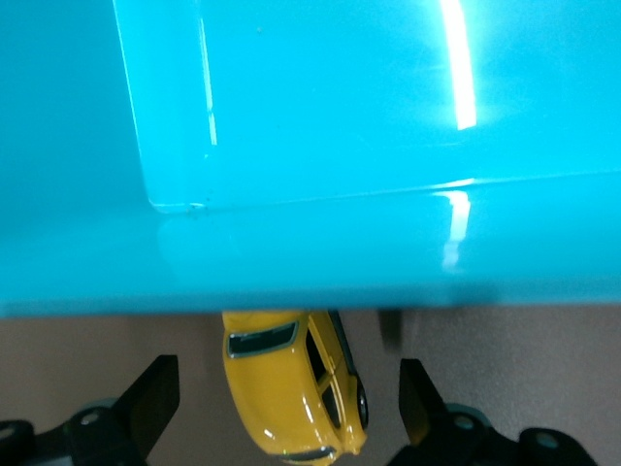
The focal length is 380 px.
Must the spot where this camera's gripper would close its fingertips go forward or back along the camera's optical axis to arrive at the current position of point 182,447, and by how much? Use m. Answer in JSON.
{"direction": "forward", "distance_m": 0.036}

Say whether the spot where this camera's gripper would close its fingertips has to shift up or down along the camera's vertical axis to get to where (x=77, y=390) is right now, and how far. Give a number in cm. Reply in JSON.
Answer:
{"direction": "down", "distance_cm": 2.4}

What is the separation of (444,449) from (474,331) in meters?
0.075

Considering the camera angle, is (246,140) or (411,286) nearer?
(411,286)

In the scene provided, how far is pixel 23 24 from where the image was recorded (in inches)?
5.00

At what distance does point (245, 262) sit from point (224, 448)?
0.147 m

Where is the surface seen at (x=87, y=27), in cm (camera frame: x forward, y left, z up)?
(15.1, 9.1, 8.5)

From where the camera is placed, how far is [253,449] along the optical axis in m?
0.191

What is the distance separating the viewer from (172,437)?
7.89 inches

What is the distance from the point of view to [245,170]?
16.3cm

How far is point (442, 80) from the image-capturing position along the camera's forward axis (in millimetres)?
141

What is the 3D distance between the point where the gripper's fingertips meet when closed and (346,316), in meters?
0.037

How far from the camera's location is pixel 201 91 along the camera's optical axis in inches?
6.40

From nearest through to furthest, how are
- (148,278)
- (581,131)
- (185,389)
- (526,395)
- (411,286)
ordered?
(411,286) → (148,278) → (581,131) → (526,395) → (185,389)

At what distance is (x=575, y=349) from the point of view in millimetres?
148

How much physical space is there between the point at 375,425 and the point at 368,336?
45 millimetres

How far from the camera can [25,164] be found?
0.407ft

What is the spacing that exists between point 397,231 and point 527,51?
0.090 m

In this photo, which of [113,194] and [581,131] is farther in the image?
[113,194]

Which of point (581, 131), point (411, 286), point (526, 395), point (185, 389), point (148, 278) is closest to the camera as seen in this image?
point (411, 286)

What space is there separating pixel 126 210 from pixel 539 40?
6.83 inches

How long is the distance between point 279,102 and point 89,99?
76 millimetres

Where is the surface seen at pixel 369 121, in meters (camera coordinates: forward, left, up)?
(0.149, -0.022, 0.046)

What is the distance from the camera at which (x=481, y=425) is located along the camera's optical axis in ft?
0.339

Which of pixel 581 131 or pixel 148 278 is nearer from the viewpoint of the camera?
pixel 148 278

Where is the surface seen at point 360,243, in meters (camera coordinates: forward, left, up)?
(0.097, -0.012, -0.002)

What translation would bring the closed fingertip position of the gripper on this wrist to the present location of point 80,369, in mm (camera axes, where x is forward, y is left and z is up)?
(41, 118, -11)
